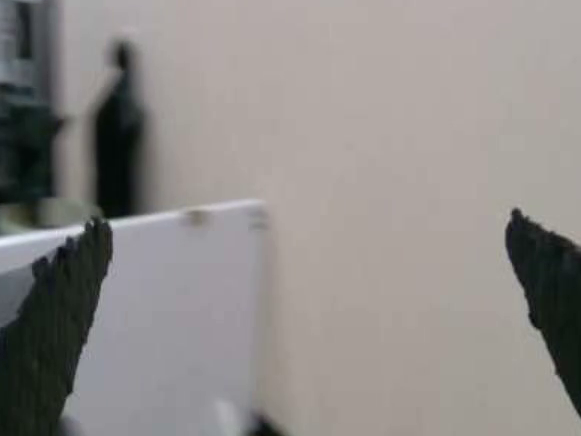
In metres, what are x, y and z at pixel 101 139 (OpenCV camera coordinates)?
(-0.553, -0.172, 1.404)

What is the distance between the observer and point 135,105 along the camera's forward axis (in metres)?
1.361

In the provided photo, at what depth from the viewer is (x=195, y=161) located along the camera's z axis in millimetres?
1173

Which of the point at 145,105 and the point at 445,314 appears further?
the point at 145,105

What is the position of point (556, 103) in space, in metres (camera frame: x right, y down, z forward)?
(0.311, -0.101, 0.586)

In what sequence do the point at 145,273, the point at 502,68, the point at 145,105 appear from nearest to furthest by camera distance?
the point at 502,68 < the point at 145,273 < the point at 145,105

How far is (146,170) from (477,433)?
3.289 ft

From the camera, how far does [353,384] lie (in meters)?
0.876

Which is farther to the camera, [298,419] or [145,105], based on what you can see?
[145,105]

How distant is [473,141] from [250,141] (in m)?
0.479

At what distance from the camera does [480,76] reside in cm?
64.8

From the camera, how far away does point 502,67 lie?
0.626 meters

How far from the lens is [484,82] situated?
64.5cm

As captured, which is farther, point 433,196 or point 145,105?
point 145,105

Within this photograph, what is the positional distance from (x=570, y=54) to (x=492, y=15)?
10.1 cm

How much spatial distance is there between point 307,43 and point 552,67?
0.404 metres

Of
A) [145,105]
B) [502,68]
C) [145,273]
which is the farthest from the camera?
[145,105]

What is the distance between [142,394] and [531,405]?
0.615 m

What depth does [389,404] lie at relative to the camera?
0.820 m

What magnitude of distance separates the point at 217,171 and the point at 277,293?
26.4 centimetres

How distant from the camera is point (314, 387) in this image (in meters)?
0.950

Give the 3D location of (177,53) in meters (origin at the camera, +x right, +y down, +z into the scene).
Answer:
(-0.275, -0.297, 1.175)

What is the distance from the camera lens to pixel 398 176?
2.487 feet
